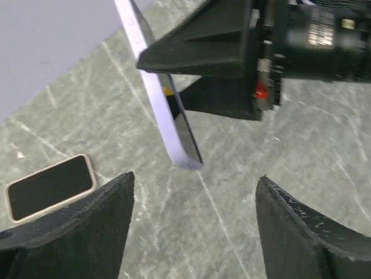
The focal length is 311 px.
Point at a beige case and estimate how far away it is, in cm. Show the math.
Location: (51, 187)
Edges: (7, 206), (93, 170)
Span in pixels = √((93 - 7)² + (206 - 170)²) = 93 px
Real span ≈ 15.5 cm
Distance from the camera = focal length × real span / span in pixels = 311 × 15.5 / 93 = 51.8 cm
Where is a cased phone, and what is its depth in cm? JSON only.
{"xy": [159, 93], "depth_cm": 22.1}
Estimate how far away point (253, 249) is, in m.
0.489
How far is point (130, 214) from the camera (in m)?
0.138
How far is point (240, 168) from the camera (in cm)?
54.4
